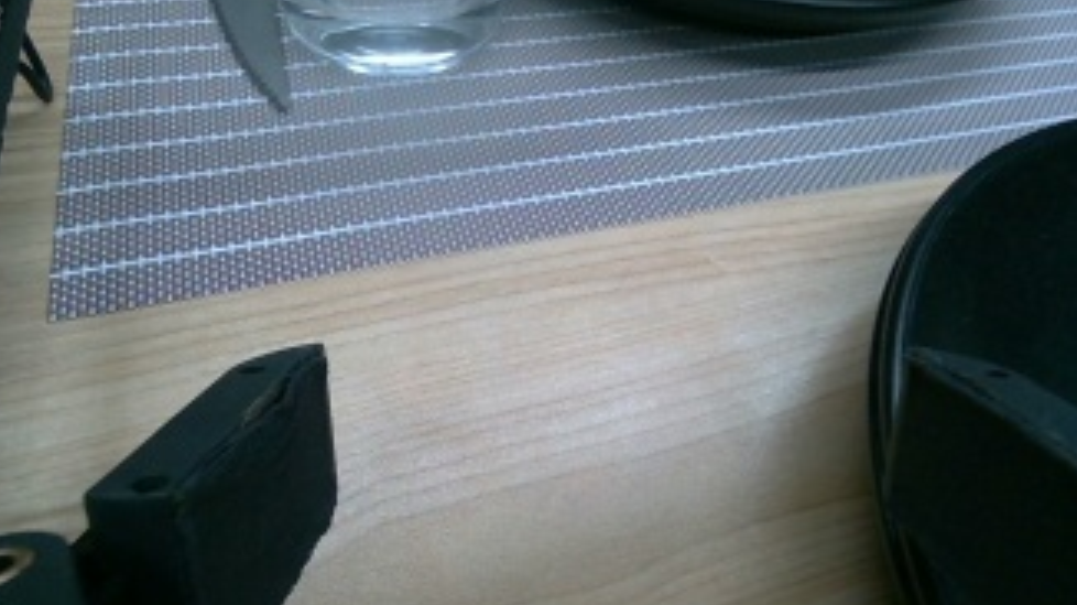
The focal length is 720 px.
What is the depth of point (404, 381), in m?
0.150
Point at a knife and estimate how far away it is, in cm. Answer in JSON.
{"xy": [256, 24], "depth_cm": 20.7}
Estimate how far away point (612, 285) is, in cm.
16.9
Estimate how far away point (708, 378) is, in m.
0.157
